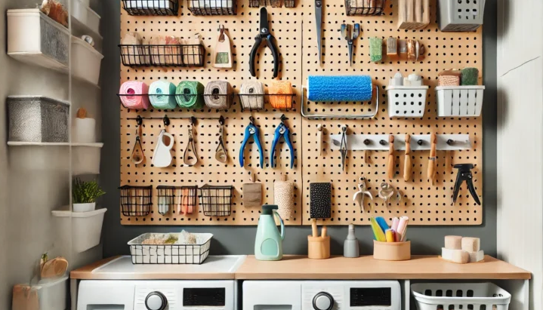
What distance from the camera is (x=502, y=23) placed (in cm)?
232

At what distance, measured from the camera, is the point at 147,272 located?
6.67 ft

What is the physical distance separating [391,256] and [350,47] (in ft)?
3.59

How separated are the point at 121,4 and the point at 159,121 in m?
0.66

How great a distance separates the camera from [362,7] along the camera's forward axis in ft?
7.58

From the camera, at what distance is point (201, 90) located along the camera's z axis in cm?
240

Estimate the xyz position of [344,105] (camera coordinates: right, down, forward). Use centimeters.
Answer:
(39, -26, 241)

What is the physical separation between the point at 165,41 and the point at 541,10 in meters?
1.79

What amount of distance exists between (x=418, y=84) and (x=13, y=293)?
200 centimetres

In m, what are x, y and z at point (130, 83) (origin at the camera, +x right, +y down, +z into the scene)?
(-0.72, -0.37, 2.38)

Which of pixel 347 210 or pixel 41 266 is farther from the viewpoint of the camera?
pixel 347 210

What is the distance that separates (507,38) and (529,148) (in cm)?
63

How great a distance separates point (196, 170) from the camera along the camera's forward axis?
8.08 ft

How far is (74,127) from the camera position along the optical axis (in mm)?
2149

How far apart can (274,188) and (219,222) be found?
13.9 inches

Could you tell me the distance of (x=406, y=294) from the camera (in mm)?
1958

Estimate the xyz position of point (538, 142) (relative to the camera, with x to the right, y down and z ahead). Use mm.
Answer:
(1160, -53, 1910)

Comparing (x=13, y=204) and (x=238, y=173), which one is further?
(x=238, y=173)

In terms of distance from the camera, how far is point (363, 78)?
90.2 inches

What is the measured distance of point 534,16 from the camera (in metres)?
1.97

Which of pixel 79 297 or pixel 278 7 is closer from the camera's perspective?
pixel 79 297
